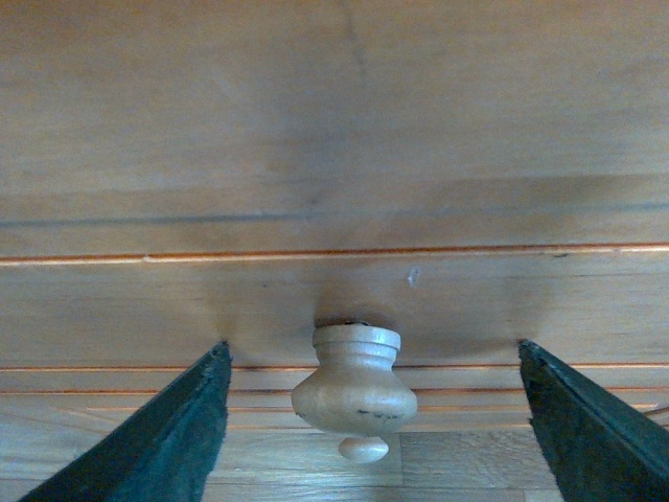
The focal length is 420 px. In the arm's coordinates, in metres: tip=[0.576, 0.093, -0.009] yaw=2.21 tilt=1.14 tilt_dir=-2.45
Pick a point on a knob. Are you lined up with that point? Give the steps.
Knob: pixel (355, 390)
Where the gripper would land, going straight down: (368, 349)
Error right in the image ≈ -0.003 m
Error up in the image ≈ -0.015 m
Image right, in the arm's axes = (cos(yaw), sin(yaw)) = (cos(2.21), sin(2.21)) = (-0.597, 0.803)
Image up, in the arm's axes = (-sin(yaw), cos(yaw)) = (-0.803, -0.597)
Move = error right × image right + error up × image up = -0.003 × (-0.597, 0.803) + (-0.015) × (-0.803, -0.597) = (0.014, 0.007) m
Goal = tip + move = (0.576, 0.093) + (0.014, 0.007) = (0.590, 0.100) m
Distance to move = √(0.014² + 0.007²) = 0.016 m
Lined up (within 0.02 m)? 0.016 < 0.02, so yes
